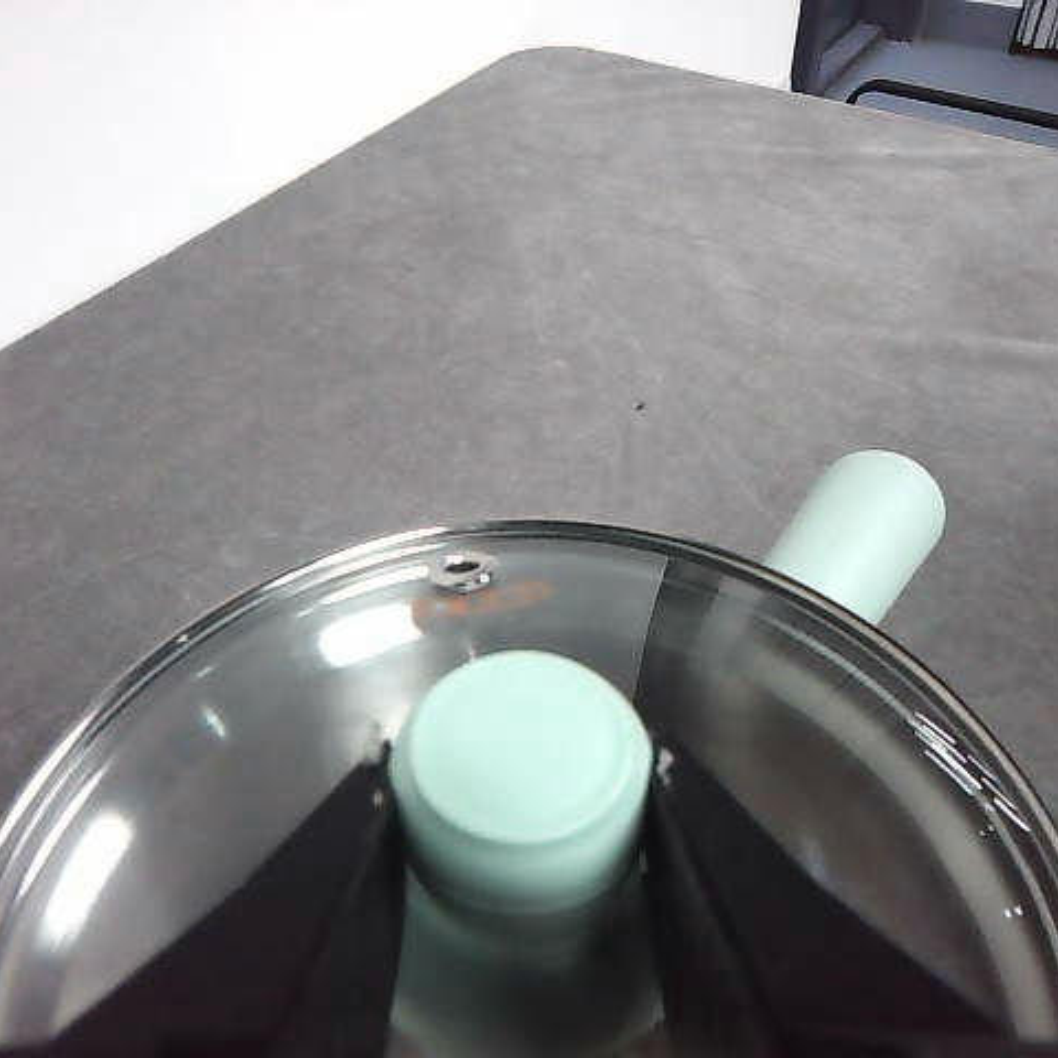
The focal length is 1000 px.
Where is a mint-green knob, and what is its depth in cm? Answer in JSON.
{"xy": [519, 765], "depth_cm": 11.1}
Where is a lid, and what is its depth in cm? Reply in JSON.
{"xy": [210, 750], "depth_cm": 17.8}
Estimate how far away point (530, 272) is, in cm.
53.6
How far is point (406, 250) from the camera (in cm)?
55.3
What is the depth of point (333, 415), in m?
0.45
